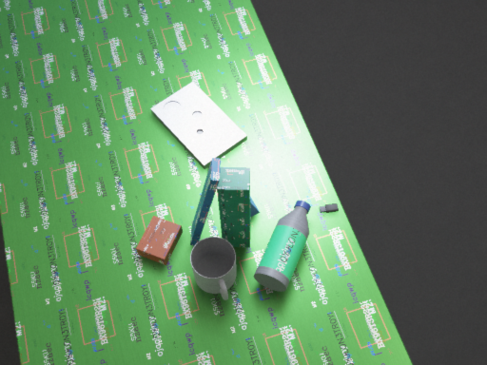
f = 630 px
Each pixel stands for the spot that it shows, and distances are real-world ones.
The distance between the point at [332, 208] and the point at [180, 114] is 38.0 centimeters.
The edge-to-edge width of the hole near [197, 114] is 2.2 centimeters.
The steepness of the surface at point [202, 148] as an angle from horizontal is 0 deg.
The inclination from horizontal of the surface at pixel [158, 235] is 0 deg.
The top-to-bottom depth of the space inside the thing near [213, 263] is 7.3 centimeters.
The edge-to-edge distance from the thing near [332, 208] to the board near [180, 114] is 21.5 centimeters.
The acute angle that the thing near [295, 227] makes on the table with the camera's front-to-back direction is 25 deg.
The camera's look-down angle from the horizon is 60 deg.
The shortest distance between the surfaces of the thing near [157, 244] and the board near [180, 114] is 14.4 centimeters.
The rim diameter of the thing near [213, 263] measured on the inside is 7.7 centimeters.
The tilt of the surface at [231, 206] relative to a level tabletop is 90 deg.
